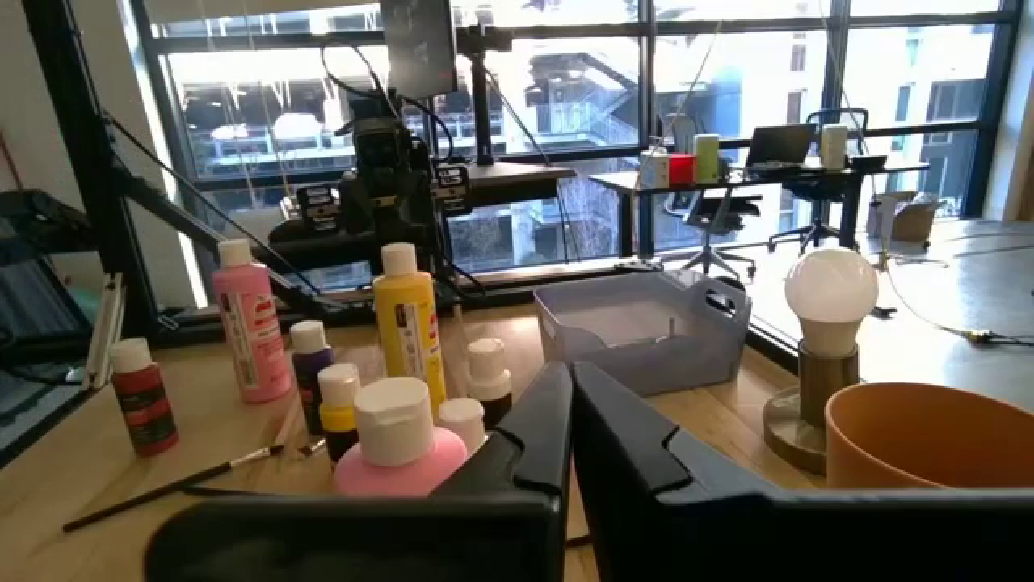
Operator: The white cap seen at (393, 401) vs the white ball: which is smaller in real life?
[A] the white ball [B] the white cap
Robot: B
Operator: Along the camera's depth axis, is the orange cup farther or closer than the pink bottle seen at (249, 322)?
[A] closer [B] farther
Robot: A
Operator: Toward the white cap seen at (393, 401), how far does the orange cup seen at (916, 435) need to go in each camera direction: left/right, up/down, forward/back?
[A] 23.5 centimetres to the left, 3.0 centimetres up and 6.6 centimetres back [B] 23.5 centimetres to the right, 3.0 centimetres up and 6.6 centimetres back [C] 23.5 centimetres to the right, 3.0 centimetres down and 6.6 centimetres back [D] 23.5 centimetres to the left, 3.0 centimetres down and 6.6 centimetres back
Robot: A
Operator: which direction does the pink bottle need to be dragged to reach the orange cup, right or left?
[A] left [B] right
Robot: B
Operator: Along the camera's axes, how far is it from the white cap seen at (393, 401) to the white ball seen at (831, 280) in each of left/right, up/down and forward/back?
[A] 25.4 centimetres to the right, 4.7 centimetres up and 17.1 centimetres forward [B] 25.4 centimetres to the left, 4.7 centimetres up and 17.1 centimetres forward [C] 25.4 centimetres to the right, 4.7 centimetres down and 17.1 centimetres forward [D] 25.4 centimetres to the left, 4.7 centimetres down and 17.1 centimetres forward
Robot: A
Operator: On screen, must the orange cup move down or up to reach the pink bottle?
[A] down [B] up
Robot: B
